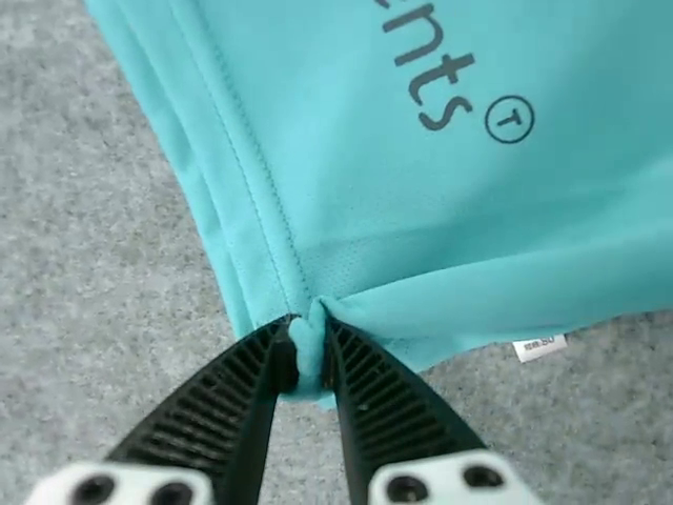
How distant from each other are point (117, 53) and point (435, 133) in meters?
0.09

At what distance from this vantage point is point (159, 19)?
0.441 ft

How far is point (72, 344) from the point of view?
6.65 inches

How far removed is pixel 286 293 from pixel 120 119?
0.07 m

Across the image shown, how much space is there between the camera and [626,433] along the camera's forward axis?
143 millimetres

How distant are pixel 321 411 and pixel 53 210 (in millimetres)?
110

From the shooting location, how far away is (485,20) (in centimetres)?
12.5

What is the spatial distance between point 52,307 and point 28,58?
0.267 ft

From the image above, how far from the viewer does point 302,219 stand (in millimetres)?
137

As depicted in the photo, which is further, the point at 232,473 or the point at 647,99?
the point at 647,99

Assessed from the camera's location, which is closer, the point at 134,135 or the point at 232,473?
the point at 232,473

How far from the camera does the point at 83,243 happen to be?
0.520ft

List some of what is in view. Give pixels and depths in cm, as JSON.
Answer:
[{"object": "teal shirt", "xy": [421, 189], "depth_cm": 13.2}]

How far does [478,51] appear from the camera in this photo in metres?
0.13

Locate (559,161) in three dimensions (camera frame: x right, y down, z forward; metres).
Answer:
(0.062, -0.023, 0.128)

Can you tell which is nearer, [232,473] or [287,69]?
[232,473]

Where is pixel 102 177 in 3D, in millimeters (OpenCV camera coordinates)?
(-70, -22, 152)

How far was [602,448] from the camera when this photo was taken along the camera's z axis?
145mm
